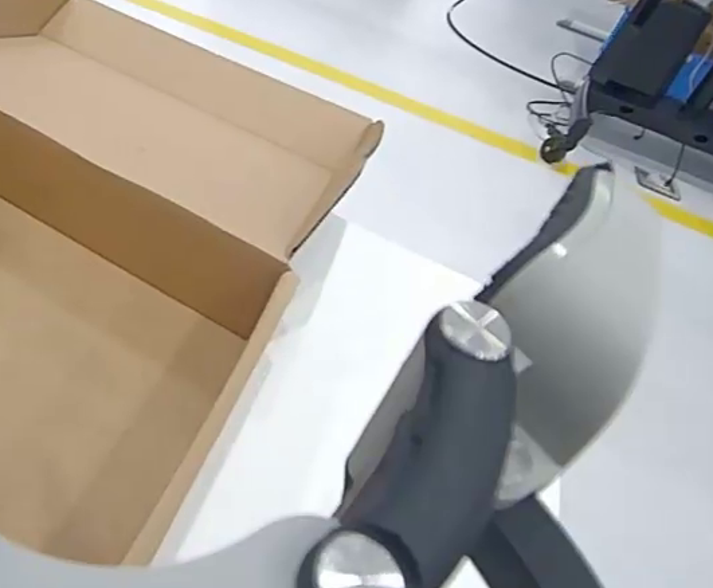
Q: How far from the camera would you say point (x=527, y=137) is?
A: Point (x=527, y=137) sits about 212.4 cm away.
Q: How far from the camera would you say point (x=544, y=353) is?
A: Point (x=544, y=353) sits about 10.1 cm away.
Q: How far from the camera would you say point (x=653, y=18) is?
A: Point (x=653, y=18) sits about 197.1 cm away.
Q: How far from the camera would you say point (x=62, y=529) is?
A: Point (x=62, y=529) sits about 29.5 cm away.
Q: How far from the camera would you say point (x=543, y=19) is?
A: Point (x=543, y=19) sits about 297.7 cm away.
Q: How far from the camera would you say point (x=98, y=192) is?
A: Point (x=98, y=192) sits about 36.8 cm away.
